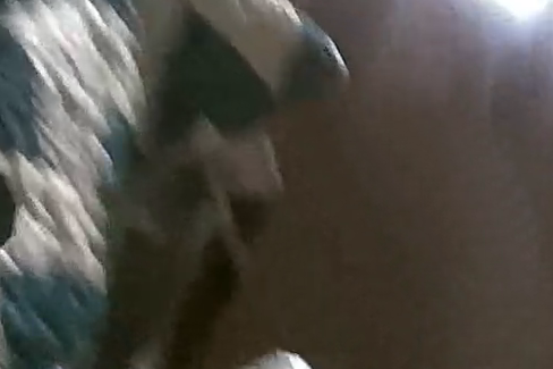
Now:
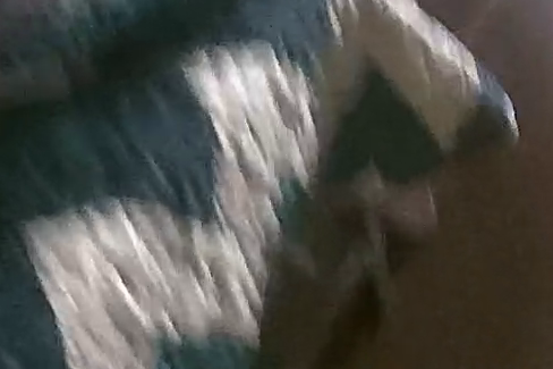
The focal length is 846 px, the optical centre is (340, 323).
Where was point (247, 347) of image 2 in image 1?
[93, 289]
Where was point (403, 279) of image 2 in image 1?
[256, 246]
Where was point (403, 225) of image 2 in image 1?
[248, 193]
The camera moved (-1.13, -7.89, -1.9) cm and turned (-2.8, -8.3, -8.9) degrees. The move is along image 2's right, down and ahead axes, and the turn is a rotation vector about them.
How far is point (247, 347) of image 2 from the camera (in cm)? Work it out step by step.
Same point in image 1: (93, 289)
Lens distortion: too large to triangulate
Estimated depth ≈ 53.8 cm
